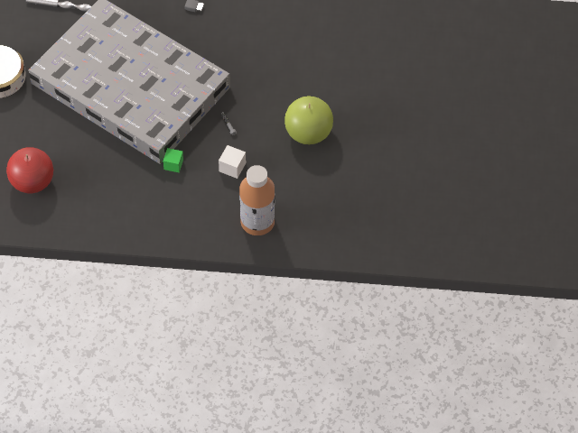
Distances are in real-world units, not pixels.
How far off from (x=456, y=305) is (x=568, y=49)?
0.808 metres

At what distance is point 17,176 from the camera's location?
2.577 m

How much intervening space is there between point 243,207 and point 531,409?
40.29 inches

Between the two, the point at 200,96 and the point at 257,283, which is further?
the point at 257,283

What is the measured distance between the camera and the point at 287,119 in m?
2.639

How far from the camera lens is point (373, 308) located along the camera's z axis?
11.262ft

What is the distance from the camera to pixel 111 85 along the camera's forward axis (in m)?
2.684

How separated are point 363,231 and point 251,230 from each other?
169 millimetres

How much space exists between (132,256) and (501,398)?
3.413 feet

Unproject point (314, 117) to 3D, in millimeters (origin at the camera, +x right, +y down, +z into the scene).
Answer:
(39, -150, 2622)

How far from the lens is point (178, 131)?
2.645m

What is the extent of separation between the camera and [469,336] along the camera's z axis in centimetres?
340.3

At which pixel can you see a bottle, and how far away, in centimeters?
(256, 201), 250.9 centimeters

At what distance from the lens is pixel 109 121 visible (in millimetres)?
2652

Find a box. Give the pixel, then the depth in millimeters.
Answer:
[130,79], 2690 millimeters

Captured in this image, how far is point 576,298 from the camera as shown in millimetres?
2562

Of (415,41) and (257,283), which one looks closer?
(415,41)

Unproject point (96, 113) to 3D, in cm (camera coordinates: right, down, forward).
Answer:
(-29.7, -16.0, 266.1)

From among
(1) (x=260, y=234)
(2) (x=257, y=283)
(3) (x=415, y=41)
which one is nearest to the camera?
(1) (x=260, y=234)
